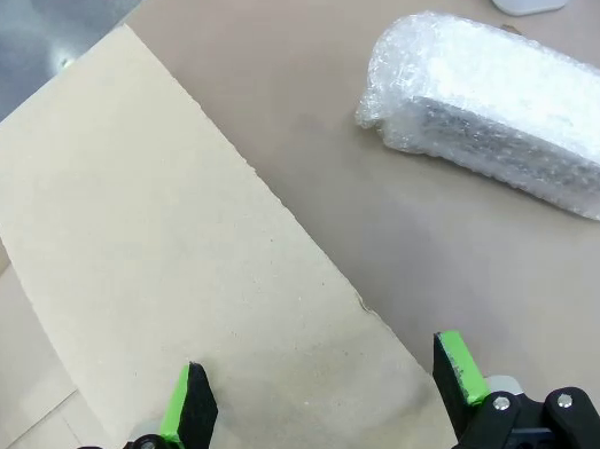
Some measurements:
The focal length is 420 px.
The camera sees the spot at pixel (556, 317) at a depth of 8.7 inches.
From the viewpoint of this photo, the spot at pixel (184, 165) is 5.9 inches away.
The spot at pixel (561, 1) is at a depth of 8.9 inches.
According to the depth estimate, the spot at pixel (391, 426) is 4.7 inches from the camera.
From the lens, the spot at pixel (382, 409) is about 4.7 inches away.
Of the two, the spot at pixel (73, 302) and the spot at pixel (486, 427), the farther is the spot at pixel (73, 302).
